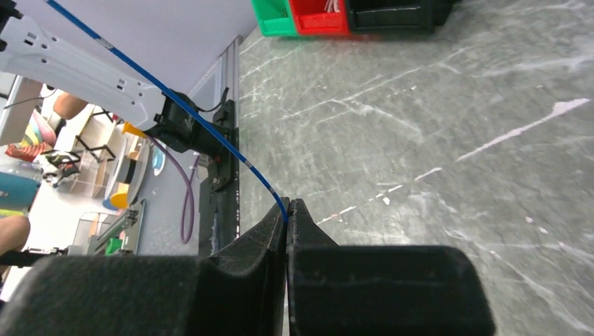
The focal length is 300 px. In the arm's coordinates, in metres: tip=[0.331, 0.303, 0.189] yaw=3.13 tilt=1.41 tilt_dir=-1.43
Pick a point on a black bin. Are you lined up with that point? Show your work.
Black bin: at (374, 15)
Spot straight below the gripper: (437, 256)
Offset right in the image ≈ 0.000 m
Offset up in the image ≈ 0.269 m
Image right, in the arm's axes = (cos(yaw), sin(yaw)) = (cos(3.13), sin(3.13)) = (-1.000, 0.012)
Image up, in the arm's axes = (-sin(yaw), cos(yaw)) = (-0.012, -1.000)
Move = offset right × image right + offset up × image up = 0.000 × (-1.000, 0.012) + 0.269 × (-0.012, -1.000) = (-0.003, -0.269) m
New position = tip + move = (0.331, 0.303) + (-0.003, -0.269) = (0.328, 0.034) m
Length of the move = √((-0.003)² + (-0.269)²) = 0.269 m
Lined up (within 0.02 m)? 0.269 ≥ 0.02, so no
